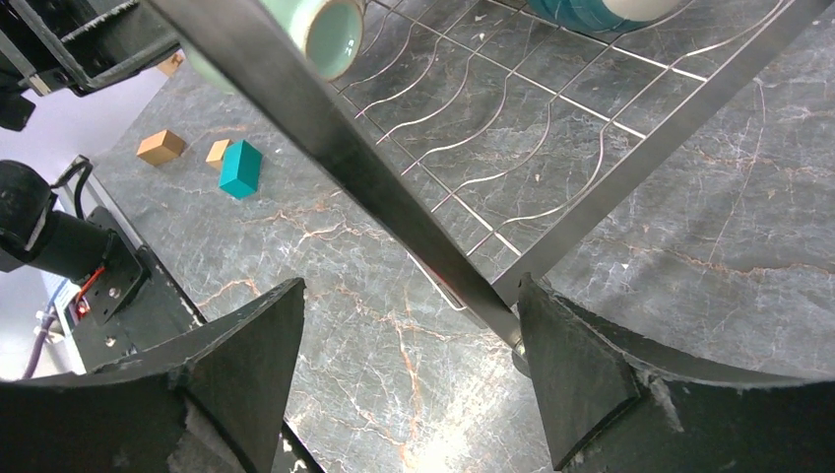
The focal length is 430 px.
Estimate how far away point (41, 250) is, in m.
0.416
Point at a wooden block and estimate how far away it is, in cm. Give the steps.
Position in the image: (160, 147)
Edges: (140, 157), (180, 138)
Size in pixels = √((180 - 140)² + (157 - 138)²) = 44 px
True size ≈ 5.5 cm
Distance = focal length · true size / size in pixels = 430 · 5.5 / 44 = 53.8 cm
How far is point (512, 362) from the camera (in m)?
0.232
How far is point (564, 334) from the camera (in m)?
0.102
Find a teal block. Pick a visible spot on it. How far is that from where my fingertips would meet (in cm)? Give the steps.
Where the fingertips would meet: at (411, 285), depth ≈ 15.0 cm
Teal block: at (241, 157), depth ≈ 41.0 cm
Forward = object depth - fingertip depth = 41.0 - 15.0 = 26.0 cm
Right of the fingertips ≈ -16.6 cm
Down from the fingertips ≈ -9.5 cm
Distance = √(forward² + right² + down²) = √(26.0² + (-16.6)² + (-9.5)²) = 32.3 cm
